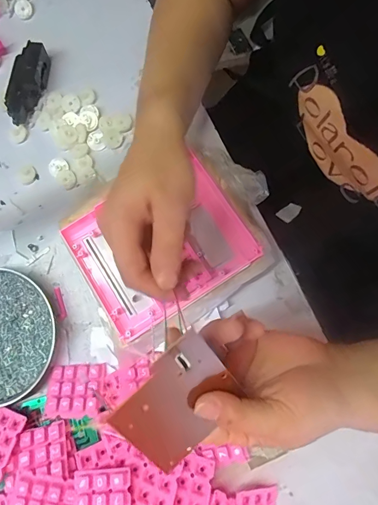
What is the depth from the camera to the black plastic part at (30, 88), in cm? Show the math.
Opposite edges: (39, 42), (16, 126)
Real size parallel to the image plane ≈ 10.5 cm
Size in pixels = sqrt((39 - 16)^2 + (126 - 42)^2) = 87 px
Focal length ≈ 360 px
Distance from the camera = focal length * real size / size in pixels = 360 * 10.5 / 87 = 43.4 cm
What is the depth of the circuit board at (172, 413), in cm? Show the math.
Opposite edges: (217, 355), (137, 449)
Real size parallel to the image plane ≈ 7.6 cm
Size in pixels = sqrt((217 - 137)^2 + (449 - 355)^2) = 123 px
Distance from the camera = focal length * real size / size in pixels = 360 * 7.6 / 123 = 22.2 cm
